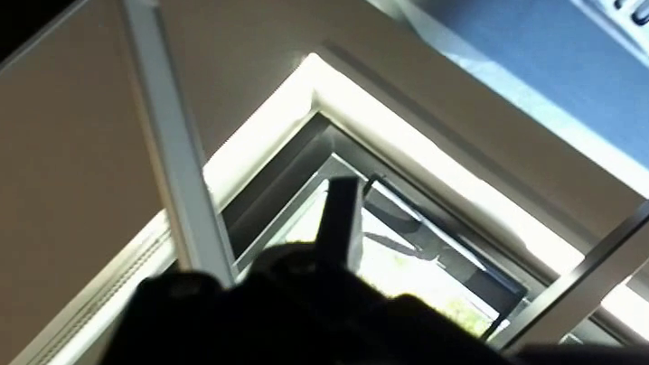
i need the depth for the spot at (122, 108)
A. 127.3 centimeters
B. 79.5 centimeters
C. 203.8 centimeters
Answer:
B
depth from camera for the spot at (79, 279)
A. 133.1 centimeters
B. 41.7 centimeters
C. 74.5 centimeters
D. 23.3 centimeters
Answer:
C
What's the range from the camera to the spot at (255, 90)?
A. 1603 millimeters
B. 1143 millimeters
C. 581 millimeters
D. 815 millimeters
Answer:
D
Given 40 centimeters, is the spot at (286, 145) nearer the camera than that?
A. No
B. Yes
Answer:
A
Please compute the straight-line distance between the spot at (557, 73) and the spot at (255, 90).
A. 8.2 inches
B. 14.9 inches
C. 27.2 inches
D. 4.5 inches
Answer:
B
